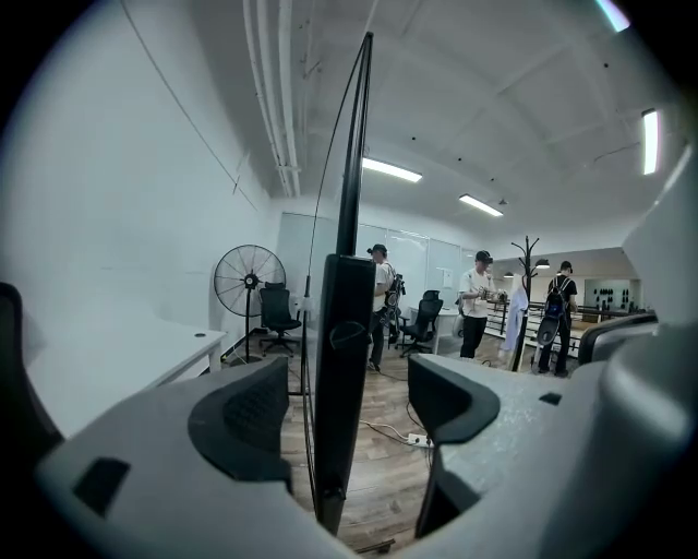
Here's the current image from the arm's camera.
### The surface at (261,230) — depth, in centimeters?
roughly 278.8cm

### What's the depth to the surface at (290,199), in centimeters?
roughly 310.8cm

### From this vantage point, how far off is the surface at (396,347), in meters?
roughly 2.990m

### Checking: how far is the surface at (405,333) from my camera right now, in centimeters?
roughly 278.7cm

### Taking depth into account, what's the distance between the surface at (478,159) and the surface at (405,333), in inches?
roughly 148.5in

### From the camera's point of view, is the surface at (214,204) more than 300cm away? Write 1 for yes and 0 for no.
0

